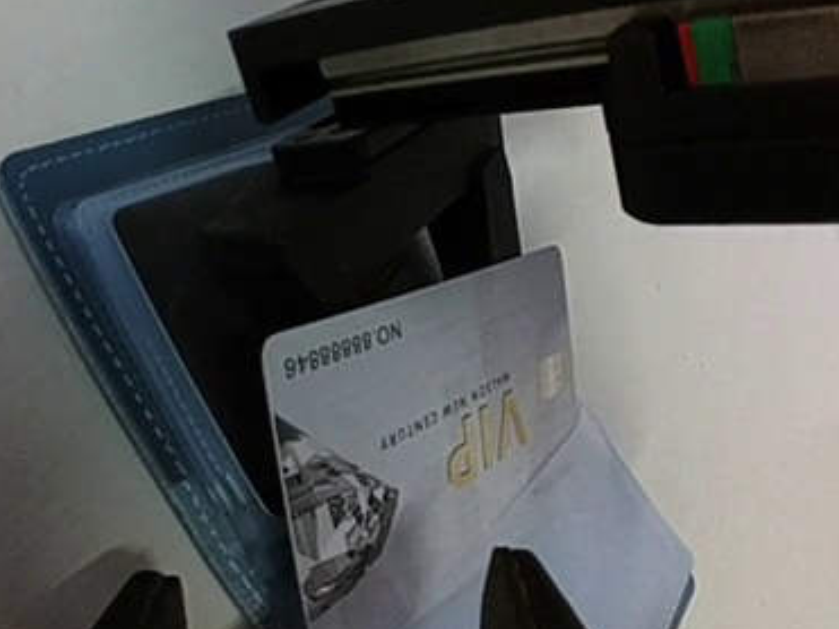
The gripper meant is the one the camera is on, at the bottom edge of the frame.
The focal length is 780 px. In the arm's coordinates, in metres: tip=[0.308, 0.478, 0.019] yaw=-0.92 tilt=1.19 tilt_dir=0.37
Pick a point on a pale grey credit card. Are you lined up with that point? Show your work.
Pale grey credit card: pixel (421, 406)
Spot straight below the gripper: (247, 618)
Gap right in the picture ≈ 0.019 m
Gap up in the picture ≈ 0.032 m
Picture right, in the arm's axes = (cos(yaw), sin(yaw)) = (cos(-0.92), sin(-0.92)) = (0.606, -0.796)
Picture up, in the arm's axes = (-sin(yaw), cos(yaw)) = (0.796, 0.606)
Move = gap right × picture right + gap up × picture up = 0.019 × (0.606, -0.796) + 0.032 × (0.796, 0.606) = (0.037, 0.004) m
Goal = tip + move = (0.308, 0.478) + (0.037, 0.004) = (0.345, 0.482) m
Length of the move = √(0.037² + 0.004²) = 0.037 m
Lined up (within 0.02 m)? 0.037 ≥ 0.02, so no
